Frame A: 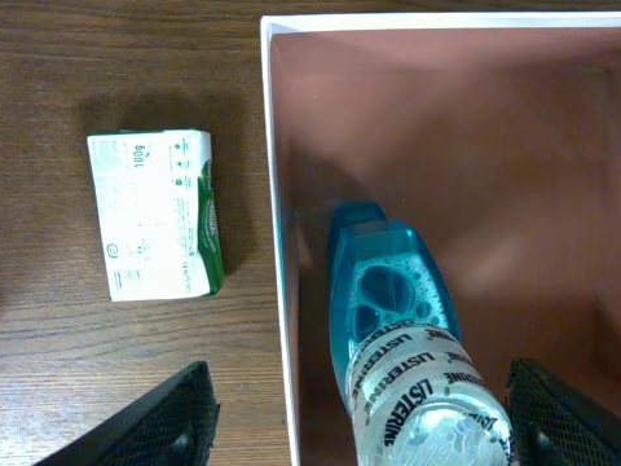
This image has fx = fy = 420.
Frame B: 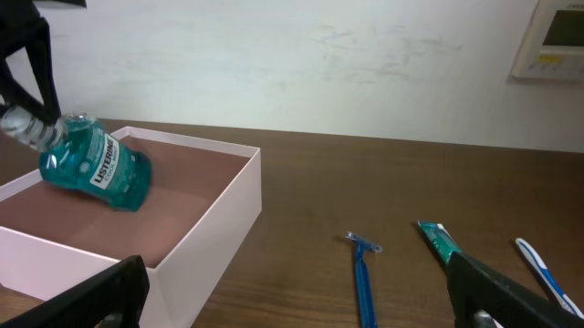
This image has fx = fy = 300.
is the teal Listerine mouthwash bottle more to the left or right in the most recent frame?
left
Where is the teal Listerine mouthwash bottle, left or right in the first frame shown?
right
